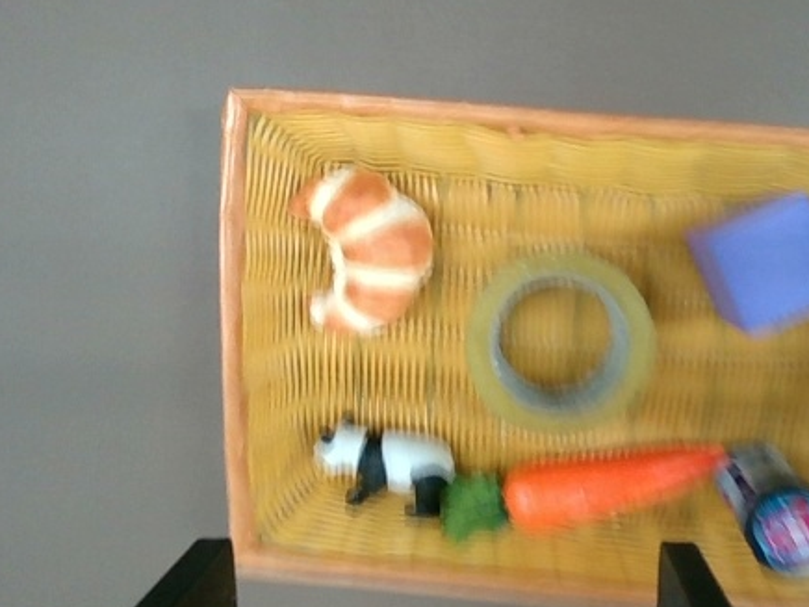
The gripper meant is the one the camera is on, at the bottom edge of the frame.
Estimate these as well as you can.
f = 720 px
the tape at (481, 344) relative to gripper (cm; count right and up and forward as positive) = [0, 2, 27]
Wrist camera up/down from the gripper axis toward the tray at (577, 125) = up
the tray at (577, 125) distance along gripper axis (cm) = 24
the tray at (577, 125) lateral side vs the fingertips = right
